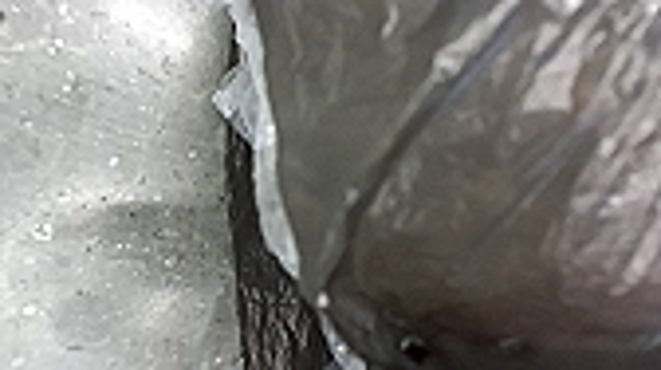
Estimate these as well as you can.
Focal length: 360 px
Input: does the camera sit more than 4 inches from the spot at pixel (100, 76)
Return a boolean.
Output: True
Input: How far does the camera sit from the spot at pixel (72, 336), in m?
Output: The spot at pixel (72, 336) sits about 0.178 metres away.
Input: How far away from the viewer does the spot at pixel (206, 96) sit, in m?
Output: Close to 0.213 metres.
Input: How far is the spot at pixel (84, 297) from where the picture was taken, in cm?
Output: About 18.1 centimetres.
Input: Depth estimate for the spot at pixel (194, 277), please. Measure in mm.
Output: Somewhere near 204 millimetres.
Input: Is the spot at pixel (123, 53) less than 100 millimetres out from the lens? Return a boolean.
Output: False
